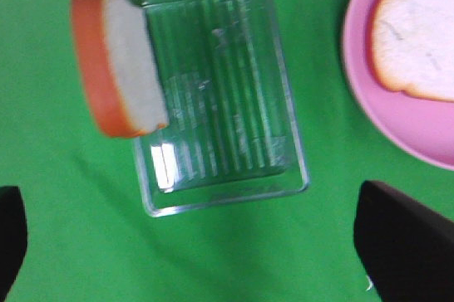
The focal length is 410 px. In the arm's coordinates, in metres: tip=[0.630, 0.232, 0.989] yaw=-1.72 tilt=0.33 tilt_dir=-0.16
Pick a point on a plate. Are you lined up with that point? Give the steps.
Plate: pixel (421, 126)
Going straight down, the gripper lands at: (183, 130)
Offset right in the image ≈ 0.213 m
Offset up in the image ≈ 0.008 m
Image right, in the arm's axes = (cos(yaw), sin(yaw)) = (cos(-1.72), sin(-1.72)) = (-0.149, -0.989)
Image up, in the arm's axes = (-sin(yaw), cos(yaw)) = (0.989, -0.149)
Move = offset right * image right + offset up * image up = 0.213 * (-0.149, -0.989) + 0.008 * (0.989, -0.149) = (-0.024, -0.212) m
Goal = tip + move = (0.630, 0.232) + (-0.024, -0.212) = (0.606, 0.020) m
Distance to move = sqrt((-0.024)^2 + (-0.212)^2) = 0.213 m
Lined up (within 0.02 m)? 0.213 >= 0.02, so no
